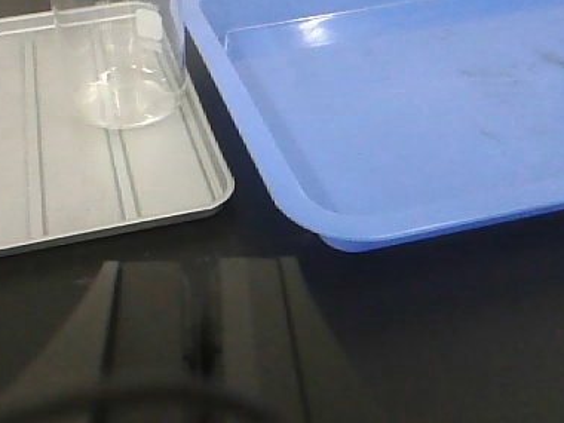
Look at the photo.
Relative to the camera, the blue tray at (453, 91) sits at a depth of 43.4 cm.
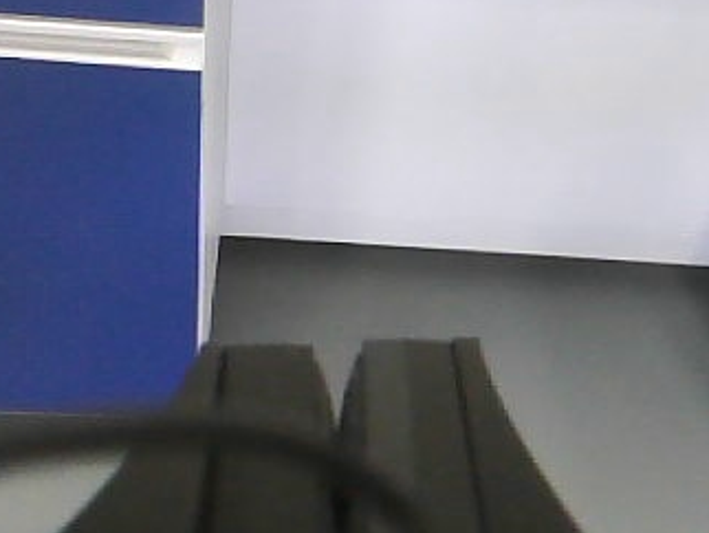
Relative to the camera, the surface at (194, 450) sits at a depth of 9.1 cm.
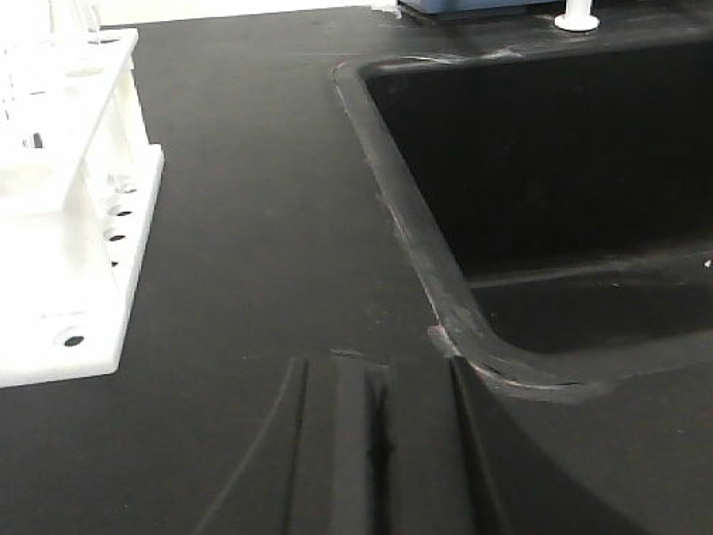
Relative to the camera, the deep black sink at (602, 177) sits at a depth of 74.6 cm.
